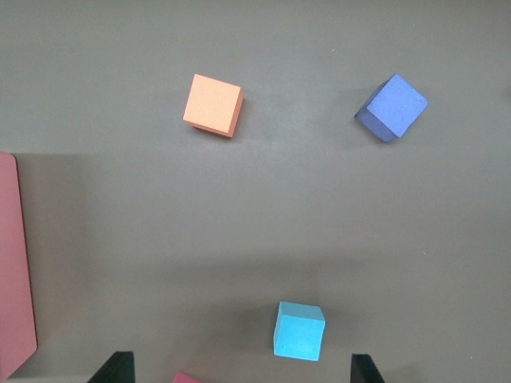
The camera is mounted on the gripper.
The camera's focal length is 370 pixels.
Operator: To get the tool pointing straight at the orange cube at (214, 100), which way do I go and by how much? I need it in mm. Tell me briefly.
Robot: 56 mm to the left and 187 mm up.
Operator: To get the tool pointing straight at the top block at (393, 107), which way do I go and by how much? I need it in mm. Tell me briefly.
Robot: 169 mm to the right and 181 mm up.
Operator: Along the line the hand is pointing, how far ahead of the fingertips does the orange cube at (214, 100) lie? I need it in mm. Tell me briefly.
Robot: Roughly 307 mm.
Operator: How far must you still advance to be level with the top block at (393, 107)? I need it in mm. Tell me briefly.
Robot: Roughly 315 mm.
